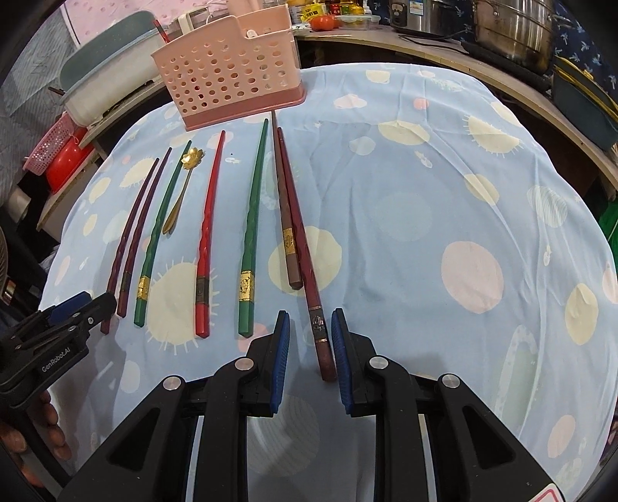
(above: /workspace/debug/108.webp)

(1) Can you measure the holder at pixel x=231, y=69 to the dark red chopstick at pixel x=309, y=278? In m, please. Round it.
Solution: Approx. 0.27 m
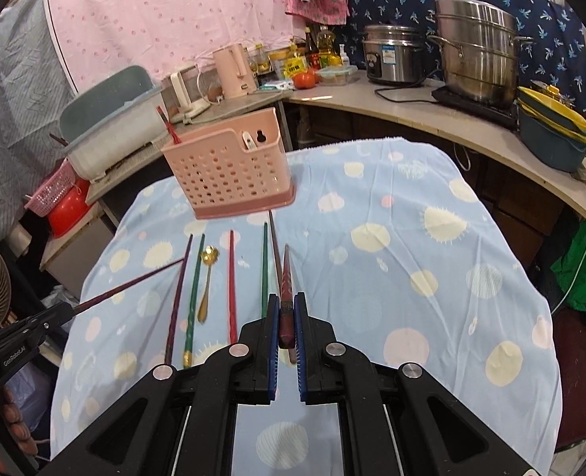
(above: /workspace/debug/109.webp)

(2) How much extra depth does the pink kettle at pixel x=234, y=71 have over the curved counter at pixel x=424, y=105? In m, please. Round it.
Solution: Approx. 0.25 m
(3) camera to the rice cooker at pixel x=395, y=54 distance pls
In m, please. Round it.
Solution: Approx. 0.65 m
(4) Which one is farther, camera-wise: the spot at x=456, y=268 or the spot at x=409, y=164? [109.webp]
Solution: The spot at x=409, y=164
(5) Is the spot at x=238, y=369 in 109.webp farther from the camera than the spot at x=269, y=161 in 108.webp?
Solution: No
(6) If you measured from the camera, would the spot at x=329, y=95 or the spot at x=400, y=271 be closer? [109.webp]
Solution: The spot at x=400, y=271
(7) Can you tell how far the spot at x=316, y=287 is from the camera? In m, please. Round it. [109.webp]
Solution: Approx. 0.28 m
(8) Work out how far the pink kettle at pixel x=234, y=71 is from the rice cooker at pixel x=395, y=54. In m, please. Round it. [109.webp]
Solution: Approx. 0.64 m
